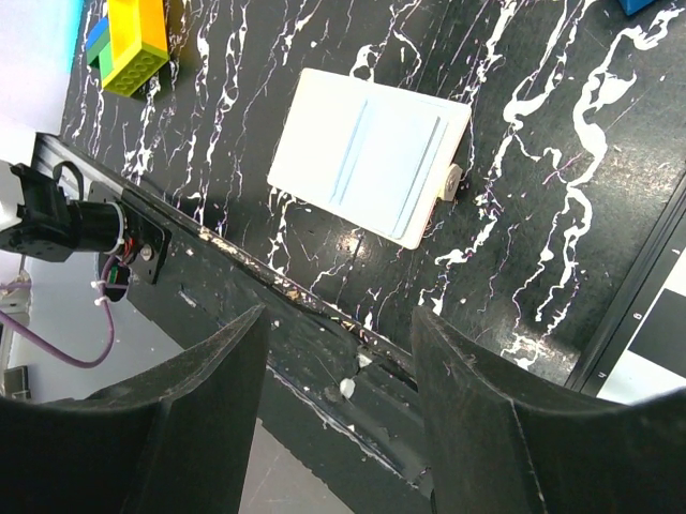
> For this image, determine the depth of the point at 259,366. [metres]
Approximately 0.134 m.
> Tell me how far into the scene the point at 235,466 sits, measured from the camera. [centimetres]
The camera is 10.6 cm from the point at 235,466.
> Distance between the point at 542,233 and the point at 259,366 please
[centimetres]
Just about 19.5 cm.
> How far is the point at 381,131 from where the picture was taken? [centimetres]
31.1 cm or so.
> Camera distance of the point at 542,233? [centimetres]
25.3 cm.
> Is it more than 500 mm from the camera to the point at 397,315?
No
